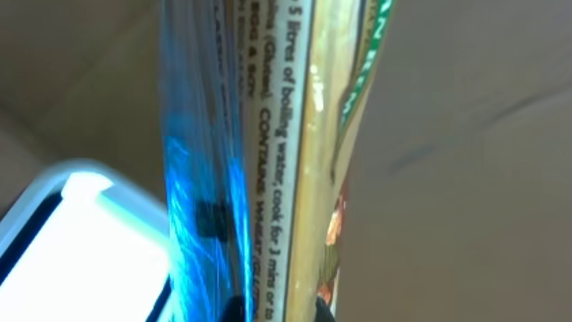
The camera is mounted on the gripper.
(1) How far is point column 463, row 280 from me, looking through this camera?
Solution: 0.299 m
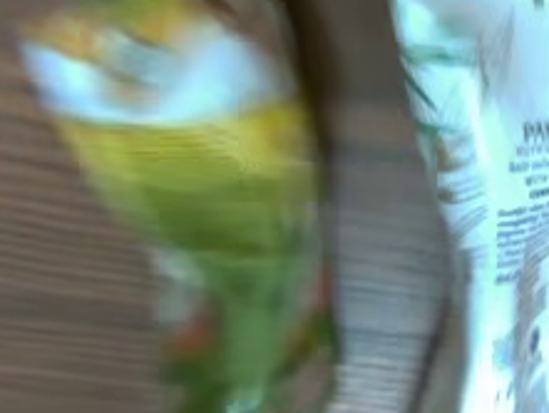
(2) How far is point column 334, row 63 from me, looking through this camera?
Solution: 0.224 m
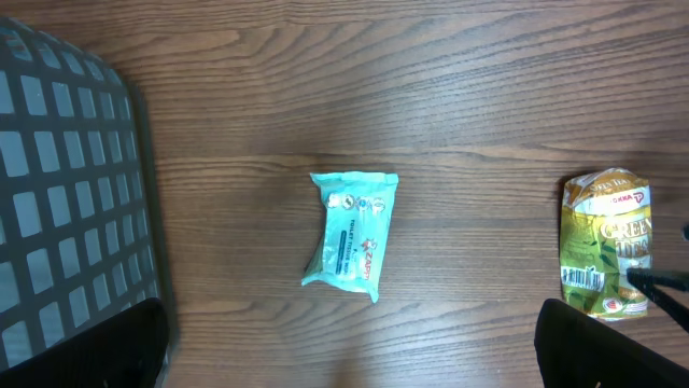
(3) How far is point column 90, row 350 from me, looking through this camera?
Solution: 0.066 m
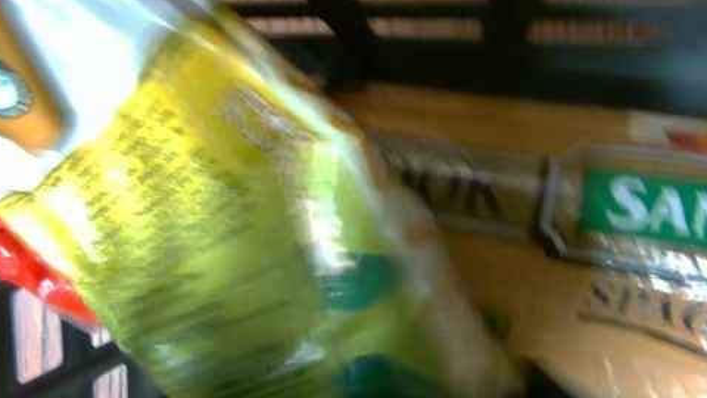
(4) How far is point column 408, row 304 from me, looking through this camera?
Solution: 0.064 m
